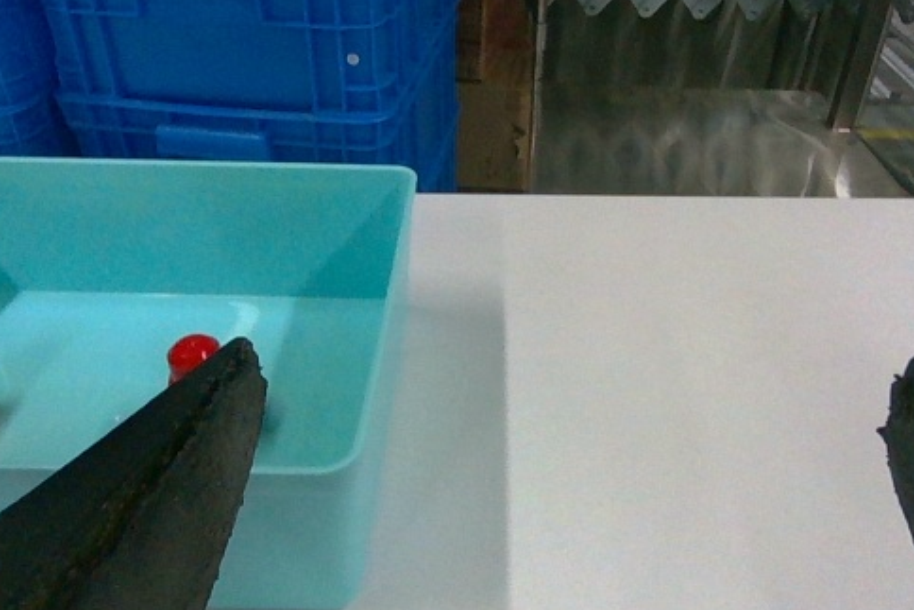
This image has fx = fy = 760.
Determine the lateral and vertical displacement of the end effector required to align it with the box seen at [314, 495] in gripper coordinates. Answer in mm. 77 mm to the left and 161 mm down
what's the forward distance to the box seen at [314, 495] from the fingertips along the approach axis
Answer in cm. 11.1 cm
